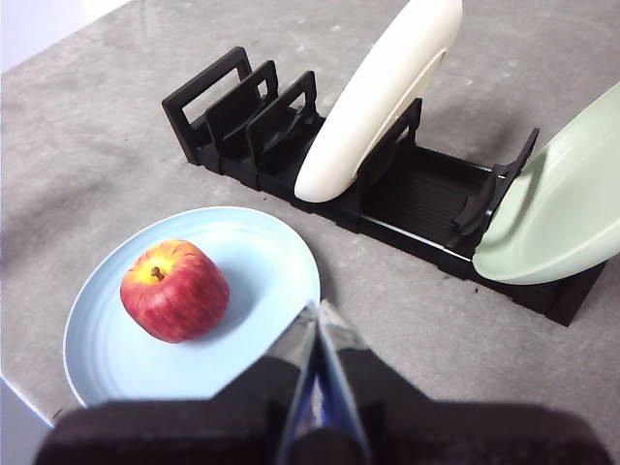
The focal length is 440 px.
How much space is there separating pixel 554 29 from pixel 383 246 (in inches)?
16.43

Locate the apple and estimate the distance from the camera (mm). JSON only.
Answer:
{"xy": [174, 292], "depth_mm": 293}

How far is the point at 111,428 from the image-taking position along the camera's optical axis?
5.3 cm

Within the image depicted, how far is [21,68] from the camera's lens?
69.3cm

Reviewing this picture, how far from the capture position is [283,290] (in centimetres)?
36.3

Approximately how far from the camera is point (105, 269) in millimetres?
378

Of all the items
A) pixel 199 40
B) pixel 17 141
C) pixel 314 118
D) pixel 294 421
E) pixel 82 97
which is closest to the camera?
pixel 294 421

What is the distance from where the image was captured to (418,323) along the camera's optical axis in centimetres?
33.4

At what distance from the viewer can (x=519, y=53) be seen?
54.5 cm

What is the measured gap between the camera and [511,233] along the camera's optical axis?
35.1 centimetres

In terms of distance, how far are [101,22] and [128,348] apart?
2.176ft

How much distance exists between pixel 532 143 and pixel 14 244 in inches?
19.31

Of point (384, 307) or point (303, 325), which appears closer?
point (303, 325)

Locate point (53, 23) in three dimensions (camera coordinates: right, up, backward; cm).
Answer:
(-44.4, 35.0, -73.5)

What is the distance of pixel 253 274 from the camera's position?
37.9 cm

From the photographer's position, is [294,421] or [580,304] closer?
[294,421]

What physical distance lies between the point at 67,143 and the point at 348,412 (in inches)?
22.66

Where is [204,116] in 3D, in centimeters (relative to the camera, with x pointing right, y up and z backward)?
(-10.8, 11.0, -41.8)
